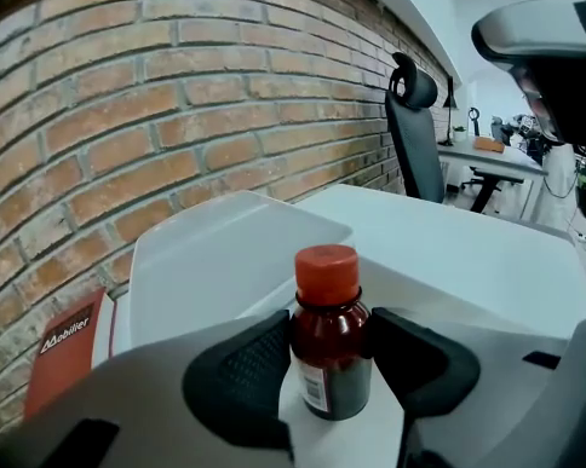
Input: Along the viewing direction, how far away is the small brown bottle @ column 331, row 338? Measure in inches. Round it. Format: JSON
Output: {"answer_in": 3}
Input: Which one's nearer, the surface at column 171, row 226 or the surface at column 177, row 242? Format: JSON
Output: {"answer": "surface at column 177, row 242"}
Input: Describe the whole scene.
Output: A gripper with black fingers holds a small dark reddish-brown bottle with an orange-red cap over a white surface, with a pale tray close by. A brick wall runs along the left, with a red box or book marked "Mobilier" in front of it. In the background are a black office chair and a white desk with a lamp and other items.
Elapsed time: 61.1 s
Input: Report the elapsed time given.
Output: The elapsed time is 61.1 s.
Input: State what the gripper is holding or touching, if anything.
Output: The gripper is holding a small dark reddish-brown bottle with an orange-red cap between its black fingers.
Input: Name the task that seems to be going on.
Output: Picking up or placing a bottle
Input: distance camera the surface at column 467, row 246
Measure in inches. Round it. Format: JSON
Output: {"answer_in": 8}
